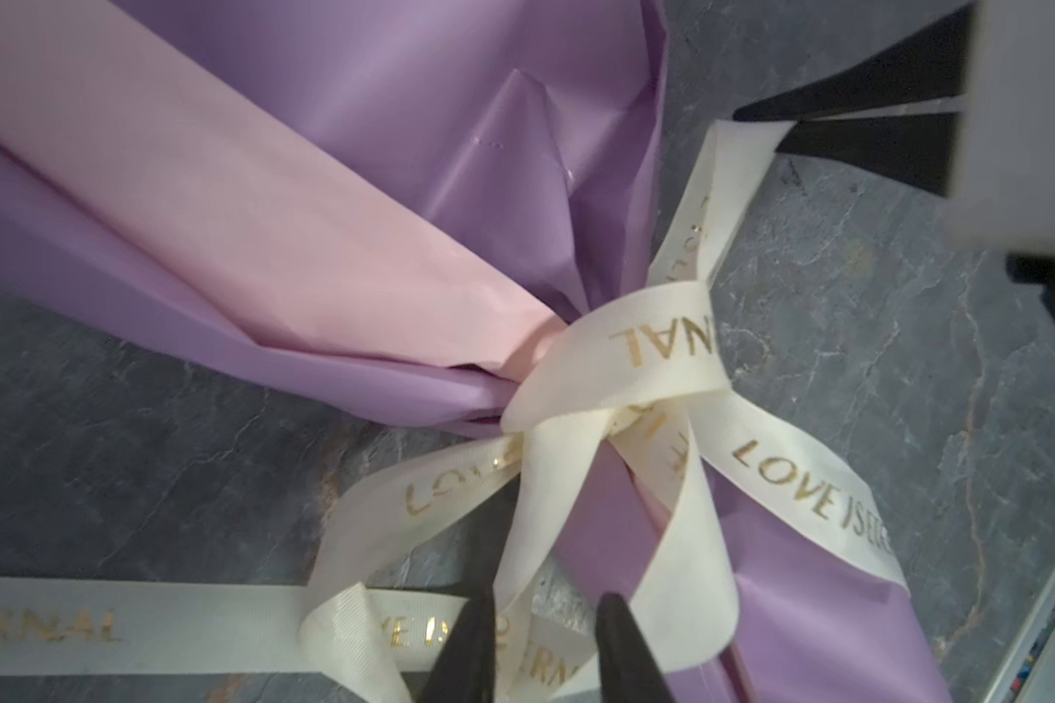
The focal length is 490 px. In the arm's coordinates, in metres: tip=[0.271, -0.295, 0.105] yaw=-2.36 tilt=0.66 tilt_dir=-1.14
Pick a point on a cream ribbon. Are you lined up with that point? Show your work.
Cream ribbon: at (652, 342)
Going straight down, the gripper lands at: (466, 534)
Offset right in the image ≈ 0.032 m
Offset up in the image ≈ 0.055 m
Image right, in the arm's axes = (cos(yaw), sin(yaw)) = (cos(-2.36), sin(-2.36)) = (-0.710, -0.704)
Image up, in the arm's axes = (-sin(yaw), cos(yaw)) = (0.704, -0.710)
Move = offset right · image right + offset up · image up = 0.032 · (-0.710, -0.704) + 0.055 · (0.704, -0.710) = (0.016, -0.062) m
Goal = tip + move = (0.271, -0.295) + (0.016, -0.062) = (0.287, -0.357) m
Distance to move = √(0.016² + (-0.062)²) = 0.064 m
Lined up (within 0.02 m)? 0.064 ≥ 0.02, so no
